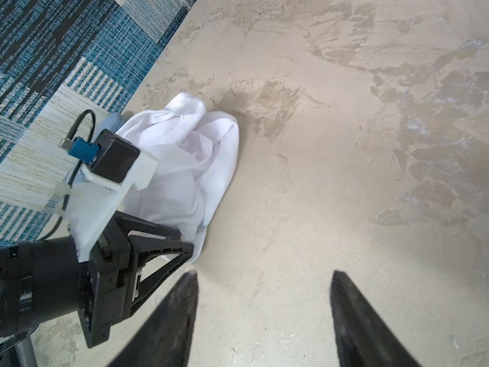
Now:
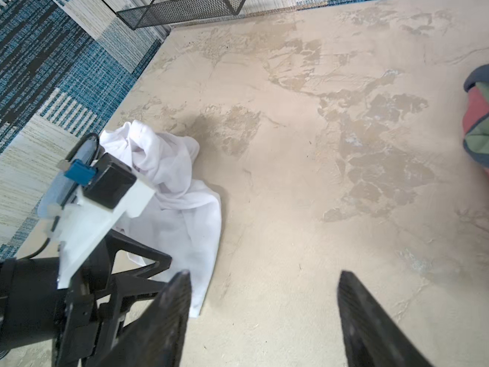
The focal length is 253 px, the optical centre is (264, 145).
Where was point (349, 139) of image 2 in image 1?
[412, 125]
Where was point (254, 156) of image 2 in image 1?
[291, 140]
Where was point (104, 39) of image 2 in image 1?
[129, 5]
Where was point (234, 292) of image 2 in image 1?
[267, 293]
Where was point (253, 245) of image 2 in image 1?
[289, 242]
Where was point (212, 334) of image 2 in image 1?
[242, 336]
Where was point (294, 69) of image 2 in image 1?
[341, 38]
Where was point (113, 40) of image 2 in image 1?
[138, 6]
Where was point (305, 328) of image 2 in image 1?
hidden
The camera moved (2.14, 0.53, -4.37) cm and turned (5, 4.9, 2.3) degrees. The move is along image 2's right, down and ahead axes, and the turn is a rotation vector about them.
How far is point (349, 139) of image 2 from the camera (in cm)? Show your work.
Match in image 1: (412, 125)
Lens distortion: small
With the camera's turn undone = (412, 125) rotated by (-5, -4.9, -2.3) degrees = (383, 142)
Parallax in x = 383 - 349 = 34 px
Pixels from centre = 383 - 264 = 119 px
Depth = (focal length * move right - pixels from centre * move ahead) / parallax = (253 * 2.14 - 119 * (-4.37)) / 34 = (541.42 - (-520.03)) / 34 = 1061.45 / 34 = 31.2 cm
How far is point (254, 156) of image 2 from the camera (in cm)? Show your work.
Match in image 1: (291, 140)
Lens distortion: small
With the camera's turn undone = (291, 140) rotated by (-5, -4.9, -2.3) degrees = (270, 161)
Parallax in x = 270 - 254 = 16 px
Pixels from centre = 270 - 264 = 6 px
Depth = (focal length * move right - pixels from centre * move ahead) / parallax = (253 * 2.14 - 6 * (-4.37)) / 16 = (541.42 - (-26.22)) / 16 = 567.64 / 16 = 35.5 cm
